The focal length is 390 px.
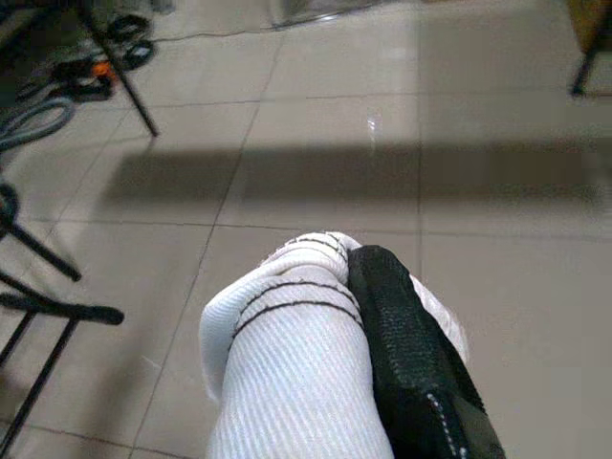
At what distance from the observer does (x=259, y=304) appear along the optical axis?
0.07 metres

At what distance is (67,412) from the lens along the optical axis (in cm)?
82.4

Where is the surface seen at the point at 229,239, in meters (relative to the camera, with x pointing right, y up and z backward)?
(-0.195, -0.037, -0.986)

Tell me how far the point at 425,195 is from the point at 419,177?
0.194 ft

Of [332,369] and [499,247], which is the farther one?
[499,247]

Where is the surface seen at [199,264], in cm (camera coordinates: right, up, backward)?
(-26.3, -9.8, -96.1)

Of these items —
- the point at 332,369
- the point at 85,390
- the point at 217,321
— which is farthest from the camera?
the point at 85,390

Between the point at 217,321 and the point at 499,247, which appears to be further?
the point at 499,247

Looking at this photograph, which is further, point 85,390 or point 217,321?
point 85,390

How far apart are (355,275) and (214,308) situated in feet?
0.10

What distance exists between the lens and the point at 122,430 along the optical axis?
0.79 meters

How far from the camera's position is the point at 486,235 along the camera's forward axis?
34.01 inches

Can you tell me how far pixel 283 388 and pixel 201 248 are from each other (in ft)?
3.19

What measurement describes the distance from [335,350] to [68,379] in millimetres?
1021

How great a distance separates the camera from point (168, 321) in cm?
89.1

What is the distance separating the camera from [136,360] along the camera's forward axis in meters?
0.85

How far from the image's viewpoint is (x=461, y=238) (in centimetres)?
87.0

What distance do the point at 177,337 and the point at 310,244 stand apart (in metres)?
0.86

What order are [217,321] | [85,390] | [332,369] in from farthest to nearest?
[85,390], [217,321], [332,369]

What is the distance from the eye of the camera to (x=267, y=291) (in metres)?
0.07

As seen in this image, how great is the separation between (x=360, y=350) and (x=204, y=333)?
0.131ft

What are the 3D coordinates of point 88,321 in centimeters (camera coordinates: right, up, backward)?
(-51.9, -23.2, -92.6)

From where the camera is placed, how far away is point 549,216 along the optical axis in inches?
34.04
